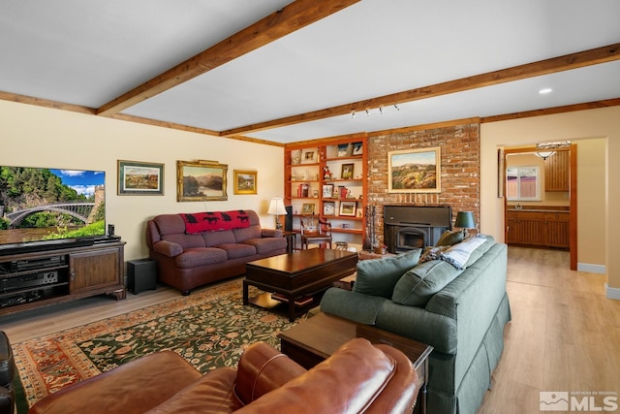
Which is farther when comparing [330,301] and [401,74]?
[401,74]

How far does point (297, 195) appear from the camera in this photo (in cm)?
739

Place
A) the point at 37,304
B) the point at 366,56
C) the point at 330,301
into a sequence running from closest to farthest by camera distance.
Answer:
the point at 330,301, the point at 366,56, the point at 37,304

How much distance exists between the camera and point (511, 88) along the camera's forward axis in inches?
141

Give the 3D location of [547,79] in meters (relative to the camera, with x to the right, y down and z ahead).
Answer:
(2.57, -1.37, 3.30)

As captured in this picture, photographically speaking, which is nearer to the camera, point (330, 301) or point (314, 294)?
point (330, 301)

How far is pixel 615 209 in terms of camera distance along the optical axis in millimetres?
3953

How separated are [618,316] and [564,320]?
26.6 inches

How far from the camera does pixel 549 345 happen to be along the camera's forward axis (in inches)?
106

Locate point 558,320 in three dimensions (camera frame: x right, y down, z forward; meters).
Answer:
(2.62, 1.20, 3.22)

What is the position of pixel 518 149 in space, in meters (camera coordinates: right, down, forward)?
(4.37, -1.20, 6.39)

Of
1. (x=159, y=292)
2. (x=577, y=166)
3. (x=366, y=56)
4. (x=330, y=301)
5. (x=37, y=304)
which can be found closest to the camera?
(x=330, y=301)

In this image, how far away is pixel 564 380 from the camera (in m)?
2.20

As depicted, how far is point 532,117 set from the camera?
4.47 metres

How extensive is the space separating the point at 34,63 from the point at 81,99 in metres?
1.14

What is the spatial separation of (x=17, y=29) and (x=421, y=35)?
302 cm

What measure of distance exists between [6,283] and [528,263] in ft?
25.8

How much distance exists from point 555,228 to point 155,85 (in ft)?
28.3

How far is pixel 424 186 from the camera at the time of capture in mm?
5391

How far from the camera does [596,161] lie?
5.08m

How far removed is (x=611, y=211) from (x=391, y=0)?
4.23m

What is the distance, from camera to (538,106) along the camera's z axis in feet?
13.9

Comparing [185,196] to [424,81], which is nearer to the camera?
[424,81]
